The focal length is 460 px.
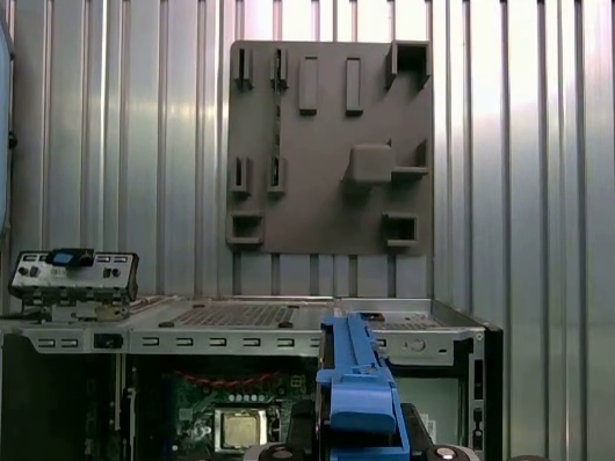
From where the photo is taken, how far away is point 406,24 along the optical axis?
474mm

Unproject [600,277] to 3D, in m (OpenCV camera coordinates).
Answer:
(0.306, 0.049, 0.464)

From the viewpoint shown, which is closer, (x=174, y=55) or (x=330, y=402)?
(x=330, y=402)

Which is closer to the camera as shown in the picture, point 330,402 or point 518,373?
point 330,402

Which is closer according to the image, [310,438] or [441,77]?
[310,438]

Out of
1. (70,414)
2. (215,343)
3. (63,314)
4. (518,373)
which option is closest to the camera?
(215,343)

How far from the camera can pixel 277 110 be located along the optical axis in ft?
1.521

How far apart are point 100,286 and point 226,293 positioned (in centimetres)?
15.0

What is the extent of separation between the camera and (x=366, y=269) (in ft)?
1.536

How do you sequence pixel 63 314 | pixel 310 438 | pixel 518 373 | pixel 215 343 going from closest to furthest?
pixel 310 438 < pixel 215 343 < pixel 63 314 < pixel 518 373

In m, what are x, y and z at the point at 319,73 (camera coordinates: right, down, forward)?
(0.013, -0.159, 0.463)

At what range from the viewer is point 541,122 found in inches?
18.45

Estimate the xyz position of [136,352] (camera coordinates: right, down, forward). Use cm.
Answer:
(-11.1, 8.0, 30.2)

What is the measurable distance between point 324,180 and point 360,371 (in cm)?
32.6

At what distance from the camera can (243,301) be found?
42.2cm

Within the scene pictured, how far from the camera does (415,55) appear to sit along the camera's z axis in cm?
44.5

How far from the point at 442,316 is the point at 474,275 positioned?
93 mm

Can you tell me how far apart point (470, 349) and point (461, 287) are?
0.575ft

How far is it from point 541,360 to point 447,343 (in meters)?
0.234

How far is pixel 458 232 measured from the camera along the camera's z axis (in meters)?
0.468

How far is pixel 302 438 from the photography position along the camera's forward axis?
12.2cm

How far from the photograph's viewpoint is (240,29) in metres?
0.479

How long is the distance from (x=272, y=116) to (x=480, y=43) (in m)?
0.233
